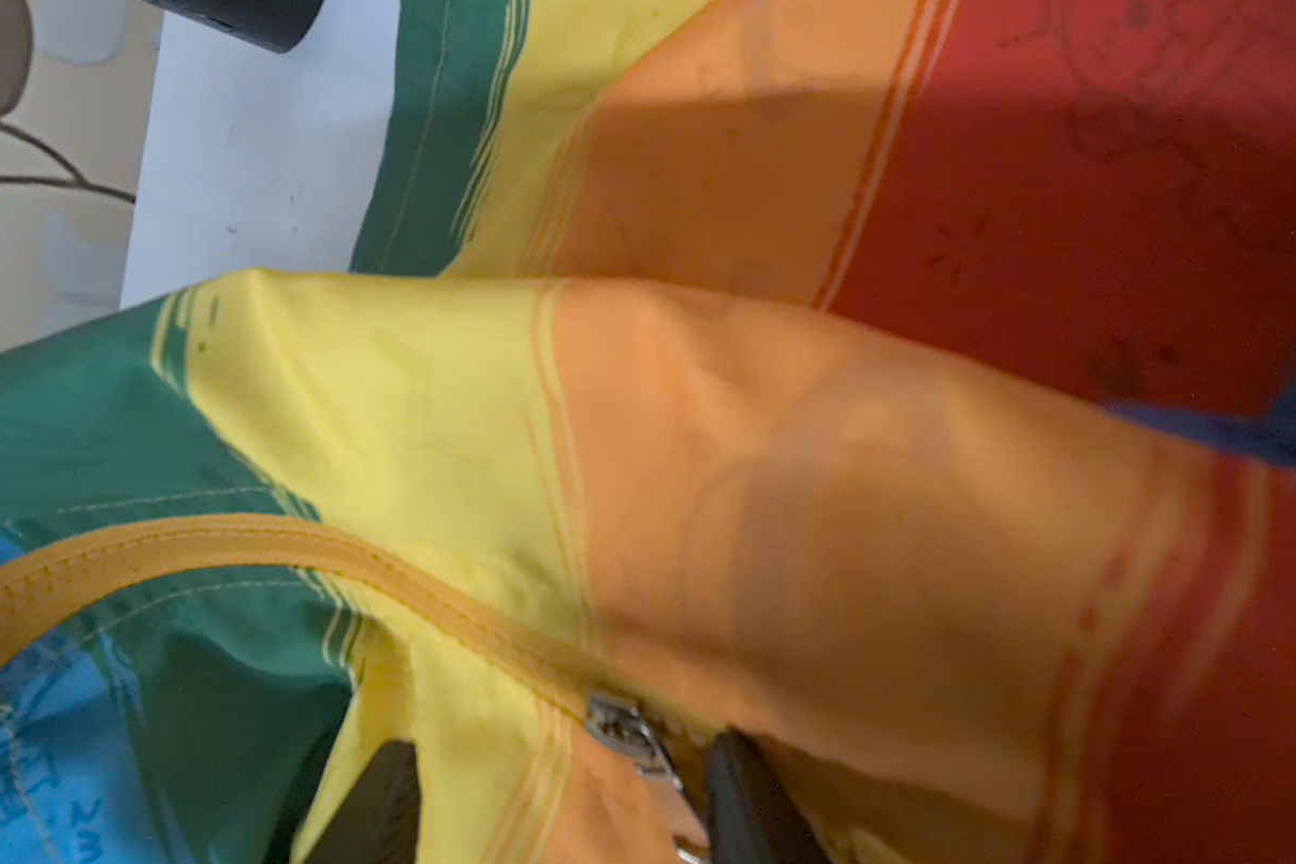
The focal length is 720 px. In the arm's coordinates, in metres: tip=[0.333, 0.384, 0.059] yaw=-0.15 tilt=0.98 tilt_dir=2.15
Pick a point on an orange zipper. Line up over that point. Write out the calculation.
Orange zipper: at (176, 560)
Spot straight below the gripper: (636, 750)
Error right in the image ≈ -0.083 m
Error up in the image ≈ 0.024 m
Image right, in the arm's axes = (cos(yaw), sin(yaw)) = (cos(-0.15), sin(-0.15)) = (0.989, -0.149)
Image up, in the arm's axes = (-sin(yaw), cos(yaw)) = (0.149, 0.989)
Move = error right × image right + error up × image up = -0.083 × (0.989, -0.149) + 0.024 × (0.149, 0.989) = (-0.079, 0.036) m
Target = tip + move = (0.333, 0.384) + (-0.079, 0.036) = (0.254, 0.420) m
Distance to move = √((-0.079)² + 0.036²) = 0.087 m
Already lined up (within 0.02 m)? 0.087 ≥ 0.02, so no
